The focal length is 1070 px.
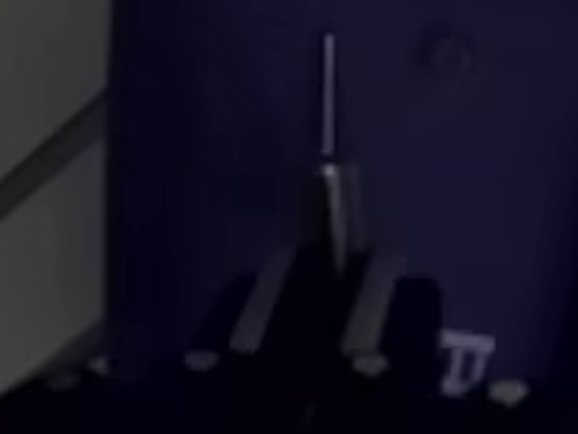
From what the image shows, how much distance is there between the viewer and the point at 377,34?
25.0 centimetres

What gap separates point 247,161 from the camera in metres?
0.271

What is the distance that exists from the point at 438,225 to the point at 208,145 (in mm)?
62

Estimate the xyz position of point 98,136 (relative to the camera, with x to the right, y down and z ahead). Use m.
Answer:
(-0.053, -0.022, 0.290)

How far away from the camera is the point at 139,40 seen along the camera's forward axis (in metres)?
0.257

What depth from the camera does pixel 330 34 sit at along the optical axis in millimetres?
252

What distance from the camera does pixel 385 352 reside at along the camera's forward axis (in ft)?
0.476

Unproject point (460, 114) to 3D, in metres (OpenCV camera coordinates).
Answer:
(0.041, -0.025, 0.254)

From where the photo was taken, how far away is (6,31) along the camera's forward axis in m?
0.277

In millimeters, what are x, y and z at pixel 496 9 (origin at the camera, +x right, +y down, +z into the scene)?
(48, -49, 241)

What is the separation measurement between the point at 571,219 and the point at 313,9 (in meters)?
0.082

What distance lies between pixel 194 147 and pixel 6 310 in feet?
0.289

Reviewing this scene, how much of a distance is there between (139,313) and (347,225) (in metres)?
0.120

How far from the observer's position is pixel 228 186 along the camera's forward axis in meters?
0.276

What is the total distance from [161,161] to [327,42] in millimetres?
55

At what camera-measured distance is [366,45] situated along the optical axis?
252 mm

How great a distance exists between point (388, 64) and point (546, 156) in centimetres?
4.4

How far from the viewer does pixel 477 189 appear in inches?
10.28
